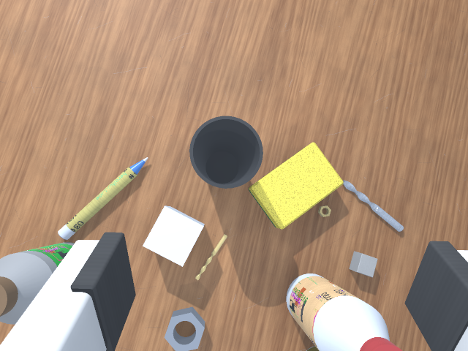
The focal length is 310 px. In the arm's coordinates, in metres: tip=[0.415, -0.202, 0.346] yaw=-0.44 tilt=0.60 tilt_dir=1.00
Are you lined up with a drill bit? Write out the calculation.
Drill bit: at (213, 254)
Going straight down, the gripper lands at: (224, 223)
Offset right in the image ≈ -0.011 m
Offset up in the image ≈ -0.037 m
Image right, in the arm's axes = (cos(yaw), sin(yaw)) = (cos(-0.44), sin(-0.44)) = (0.905, -0.426)
Image up, in the arm's axes = (-sin(yaw), cos(yaw)) = (0.426, 0.905)
Move = offset right · image right + offset up · image up = -0.011 · (0.905, -0.426) + (-0.037) · (0.426, 0.905) = (-0.026, -0.029) m
Target = tip + move = (0.415, -0.202) + (-0.026, -0.029) = (0.389, -0.231) m
Distance to move = √((-0.026)² + (-0.029)²) = 0.039 m
Lined up (within 0.02 m)? 0.039 ≥ 0.02, so no
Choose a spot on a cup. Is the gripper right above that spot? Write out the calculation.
Cup: at (226, 152)
Going straight down, the gripper lands at: (224, 223)
Offset right in the image ≈ 0.000 m
Offset up in the image ≈ 0.086 m
Image right, in the arm's axes = (cos(yaw), sin(yaw)) = (cos(-0.44), sin(-0.44)) = (0.905, -0.426)
Image up, in the arm's axes = (-sin(yaw), cos(yaw)) = (0.426, 0.905)
Move = offset right · image right + offset up · image up = 0.000 · (0.905, -0.426) + 0.086 · (0.426, 0.905) = (0.037, 0.078) m
Target = tip + move = (0.415, -0.202) + (0.037, 0.078) = (0.452, -0.124) m
Distance to move = √(0.037² + 0.078²) = 0.086 m
Lined up (within 0.02 m)? 0.086 ≥ 0.02, so no
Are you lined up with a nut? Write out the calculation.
Nut: at (321, 212)
Going straight down, the gripper lands at: (224, 223)
Offset right in the image ≈ 0.118 m
Offset up in the image ≈ 0.016 m
Image right, in the arm's axes = (cos(yaw), sin(yaw)) = (cos(-0.44), sin(-0.44)) = (0.905, -0.426)
Image up, in the arm's axes = (-sin(yaw), cos(yaw)) = (0.426, 0.905)
Move = offset right · image right + offset up · image up = 0.118 · (0.905, -0.426) + 0.016 · (0.426, 0.905) = (0.114, -0.036) m
Target = tip + move = (0.415, -0.202) + (0.114, -0.036) = (0.529, -0.238) m
Distance to move = √(0.114² + (-0.036)²) = 0.120 m
Lined up (within 0.02 m)? 0.120 ≥ 0.02, so no
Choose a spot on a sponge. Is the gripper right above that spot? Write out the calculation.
Sponge: at (295, 186)
Going straight down, the gripper lands at: (224, 223)
Offset right in the image ≈ 0.079 m
Offset up in the image ≈ 0.045 m
Image right, in the arm's axes = (cos(yaw), sin(yaw)) = (cos(-0.44), sin(-0.44)) = (0.905, -0.426)
Image up, in the arm's axes = (-sin(yaw), cos(yaw)) = (0.426, 0.905)
Move = offset right · image right + offset up · image up = 0.079 · (0.905, -0.426) + 0.045 · (0.426, 0.905) = (0.091, 0.007) m
Target = tip + move = (0.415, -0.202) + (0.091, 0.007) = (0.506, -0.195) m
Distance to move = √(0.091² + 0.007²) = 0.091 m
Lined up (within 0.02 m)? 0.091 ≥ 0.02, so no
